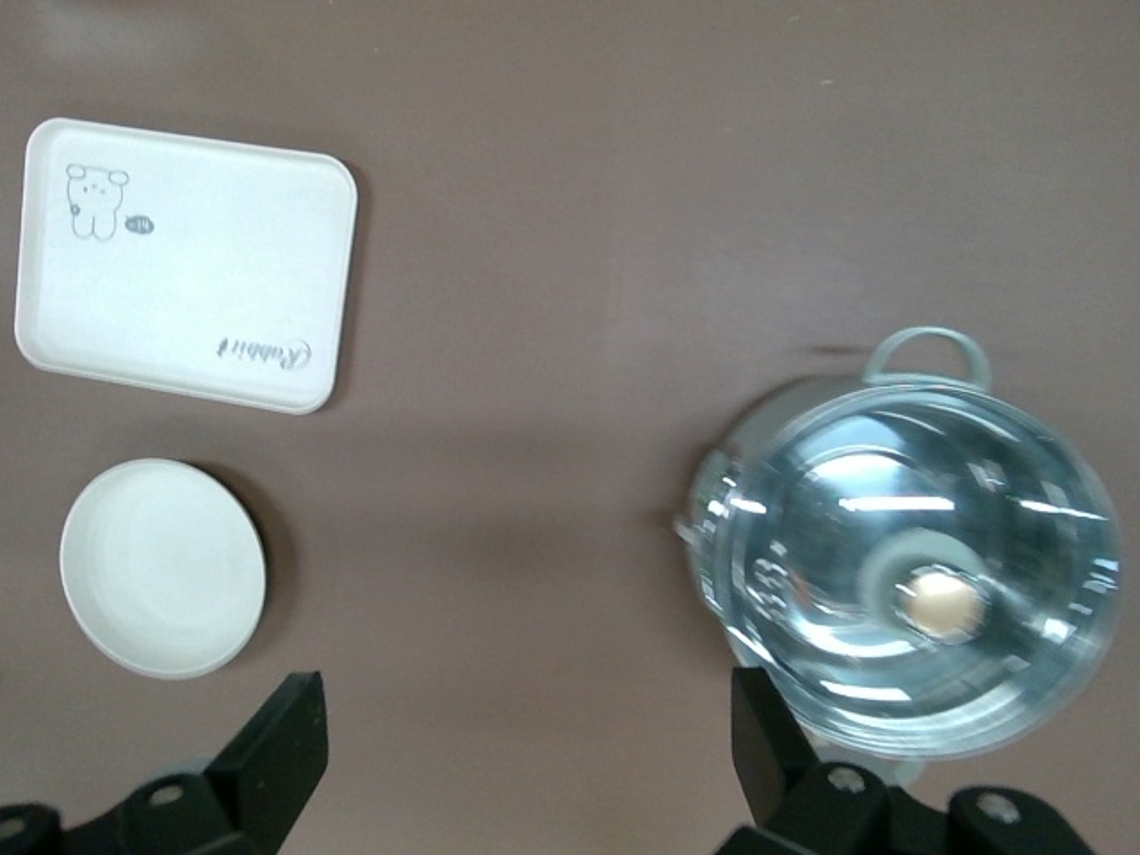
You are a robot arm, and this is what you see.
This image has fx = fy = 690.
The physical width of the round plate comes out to 19.1 cm.
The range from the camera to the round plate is 62.5 cm.
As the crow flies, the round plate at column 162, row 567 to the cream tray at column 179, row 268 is 27.0 cm.
